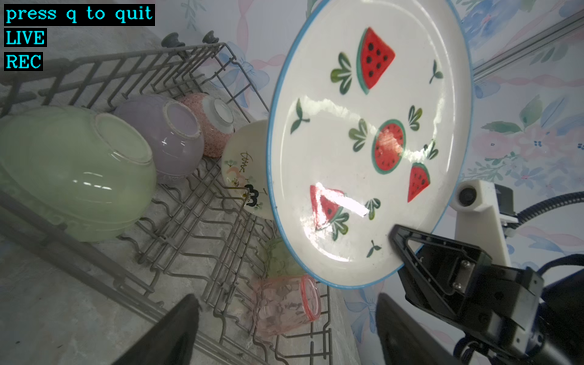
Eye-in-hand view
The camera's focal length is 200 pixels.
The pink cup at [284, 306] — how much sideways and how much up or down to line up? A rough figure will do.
Left by 0 cm, down by 21 cm
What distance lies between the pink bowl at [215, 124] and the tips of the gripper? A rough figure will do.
32 cm
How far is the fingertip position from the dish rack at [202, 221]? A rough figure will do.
26 cm
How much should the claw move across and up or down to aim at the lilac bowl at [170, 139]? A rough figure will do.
Left by 13 cm, up by 3 cm
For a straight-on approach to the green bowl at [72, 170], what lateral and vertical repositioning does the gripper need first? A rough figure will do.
Left by 15 cm, up by 3 cm
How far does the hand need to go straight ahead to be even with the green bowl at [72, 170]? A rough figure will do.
7 cm
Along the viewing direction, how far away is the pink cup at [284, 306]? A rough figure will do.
32 cm
